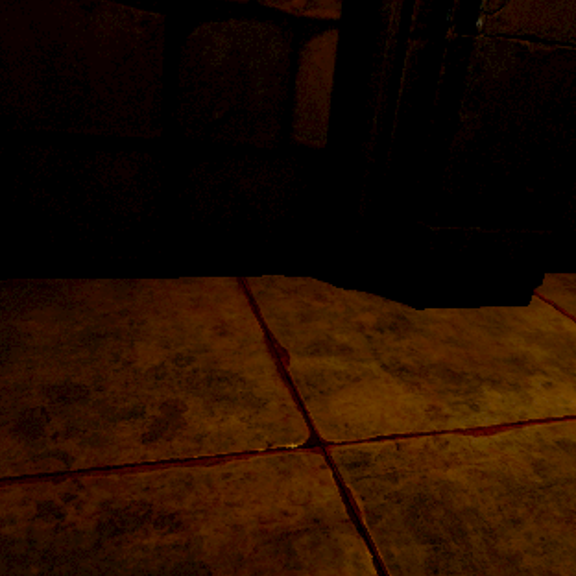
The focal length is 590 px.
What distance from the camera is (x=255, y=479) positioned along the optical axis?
114cm

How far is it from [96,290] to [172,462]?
2.77 feet

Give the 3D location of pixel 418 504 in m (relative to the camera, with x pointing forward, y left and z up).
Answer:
(1.11, -0.26, -0.43)

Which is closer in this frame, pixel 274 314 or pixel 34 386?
pixel 34 386

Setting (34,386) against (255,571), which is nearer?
(255,571)

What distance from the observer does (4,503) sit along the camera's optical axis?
3.41 feet

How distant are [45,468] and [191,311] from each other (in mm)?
738

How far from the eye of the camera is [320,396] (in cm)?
143

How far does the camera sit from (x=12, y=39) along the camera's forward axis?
163 centimetres

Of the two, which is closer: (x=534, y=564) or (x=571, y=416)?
(x=534, y=564)

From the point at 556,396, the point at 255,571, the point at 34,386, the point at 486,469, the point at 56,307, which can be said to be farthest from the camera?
the point at 56,307

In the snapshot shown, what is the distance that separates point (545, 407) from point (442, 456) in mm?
401

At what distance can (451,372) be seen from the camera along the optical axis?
1.59 meters

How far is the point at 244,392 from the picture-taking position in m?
1.42

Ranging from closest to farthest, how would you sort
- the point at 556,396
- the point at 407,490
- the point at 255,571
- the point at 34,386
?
the point at 255,571 < the point at 407,490 < the point at 34,386 < the point at 556,396

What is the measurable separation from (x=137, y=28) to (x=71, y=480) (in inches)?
47.4

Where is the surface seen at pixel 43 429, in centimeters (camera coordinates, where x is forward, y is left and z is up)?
(123, 50, -30)

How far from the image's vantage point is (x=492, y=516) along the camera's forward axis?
3.59ft

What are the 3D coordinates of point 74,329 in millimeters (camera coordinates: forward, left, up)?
(1626, 569, -122)

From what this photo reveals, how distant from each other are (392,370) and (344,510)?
22.1 inches

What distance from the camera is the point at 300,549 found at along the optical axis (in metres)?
0.99

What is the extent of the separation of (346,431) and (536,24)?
4.02 ft

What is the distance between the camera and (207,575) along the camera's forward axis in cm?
93
